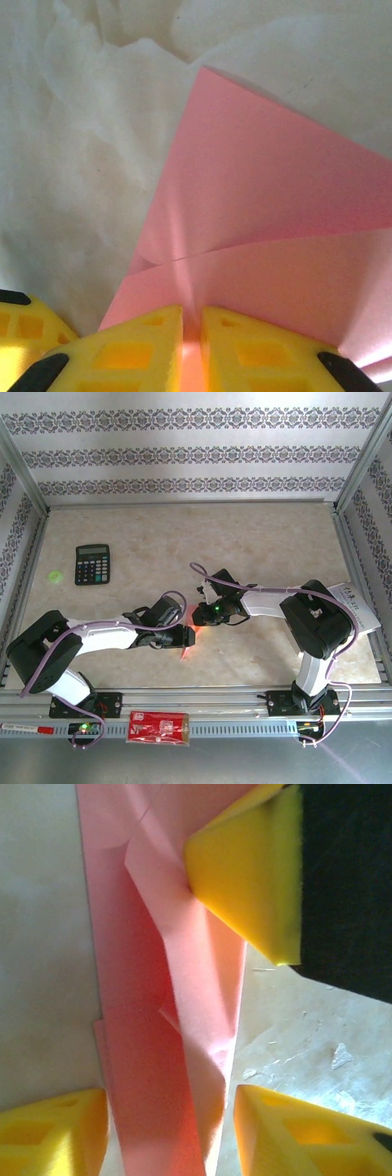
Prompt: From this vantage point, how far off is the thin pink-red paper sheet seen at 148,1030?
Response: 94 mm

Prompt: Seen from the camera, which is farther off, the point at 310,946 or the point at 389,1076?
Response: the point at 389,1076

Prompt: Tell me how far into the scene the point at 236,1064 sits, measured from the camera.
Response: 120 mm

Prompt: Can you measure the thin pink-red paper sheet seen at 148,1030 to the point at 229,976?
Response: 30 mm

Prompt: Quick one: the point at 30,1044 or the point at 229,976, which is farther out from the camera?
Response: the point at 229,976

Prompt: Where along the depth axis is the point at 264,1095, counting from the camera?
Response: 84 mm

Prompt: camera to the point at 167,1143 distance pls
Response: 103 mm

